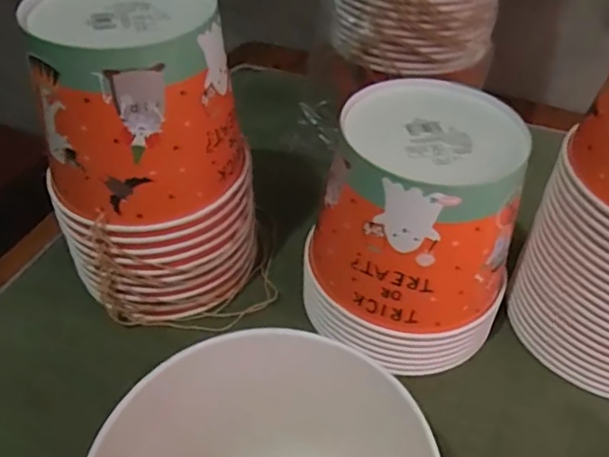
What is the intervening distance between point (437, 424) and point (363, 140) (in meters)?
0.226

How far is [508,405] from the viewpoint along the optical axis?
452 mm

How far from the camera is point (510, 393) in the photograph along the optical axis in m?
0.460

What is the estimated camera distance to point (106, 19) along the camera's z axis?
0.398 metres

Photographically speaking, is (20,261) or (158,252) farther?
(20,261)

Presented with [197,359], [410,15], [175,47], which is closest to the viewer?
[197,359]

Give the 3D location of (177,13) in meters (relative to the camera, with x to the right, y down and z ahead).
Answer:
(-0.088, -0.149, 0.397)

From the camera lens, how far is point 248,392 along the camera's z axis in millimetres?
329

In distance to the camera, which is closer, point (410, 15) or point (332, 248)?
point (332, 248)

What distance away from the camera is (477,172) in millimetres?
374

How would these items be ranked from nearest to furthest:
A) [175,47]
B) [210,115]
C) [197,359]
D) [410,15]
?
[197,359] → [175,47] → [210,115] → [410,15]

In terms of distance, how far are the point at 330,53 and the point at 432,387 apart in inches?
13.62

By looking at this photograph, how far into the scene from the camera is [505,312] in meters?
0.509

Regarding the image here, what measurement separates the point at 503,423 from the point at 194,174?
0.988ft

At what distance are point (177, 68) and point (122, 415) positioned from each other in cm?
21.5

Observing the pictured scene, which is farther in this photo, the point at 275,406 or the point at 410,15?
the point at 410,15

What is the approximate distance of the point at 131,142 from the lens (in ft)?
1.266

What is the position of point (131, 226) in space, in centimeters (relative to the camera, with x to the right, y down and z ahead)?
(-12.8, -0.2, 42.9)

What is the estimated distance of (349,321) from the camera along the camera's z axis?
457 millimetres

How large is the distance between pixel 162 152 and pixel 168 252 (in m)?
0.089

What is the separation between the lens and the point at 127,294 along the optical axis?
478 mm

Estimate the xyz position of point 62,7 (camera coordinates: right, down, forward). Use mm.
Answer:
(-168, -154, 401)

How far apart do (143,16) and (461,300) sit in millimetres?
304
